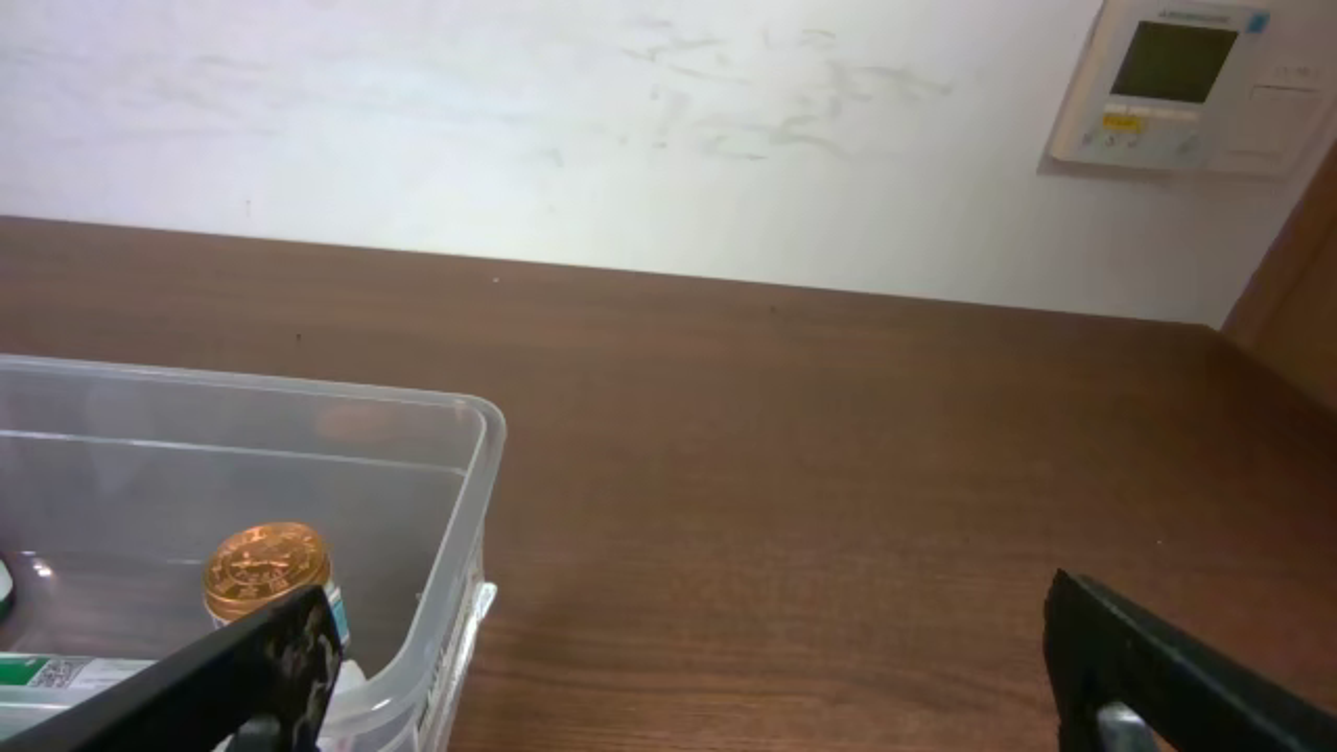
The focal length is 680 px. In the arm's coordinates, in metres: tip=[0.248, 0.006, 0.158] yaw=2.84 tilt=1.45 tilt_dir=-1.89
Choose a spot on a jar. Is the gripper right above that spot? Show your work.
Jar: pixel (264, 569)
Where the gripper would land: below the picture
Offset right in the picture ≈ -0.128 m
Offset up in the picture ≈ 0.102 m
Picture right, in the arm's axes = (cos(yaw), sin(yaw)) = (cos(2.84), sin(2.84)) = (-0.955, 0.297)
Picture up, in the arm's axes = (-sin(yaw), cos(yaw)) = (-0.297, -0.955)
Move = offset right · picture right + offset up · picture up = -0.128 · (-0.955, 0.297) + 0.102 · (-0.297, -0.955) = (0.092, -0.135) m
Target = tip + move = (0.248, 0.006) + (0.092, -0.135) = (0.340, -0.129) m
Length of the move = √(0.092² + (-0.135)²) = 0.163 m
Lined up (within 0.02 m)? 0.163 ≥ 0.02, so no
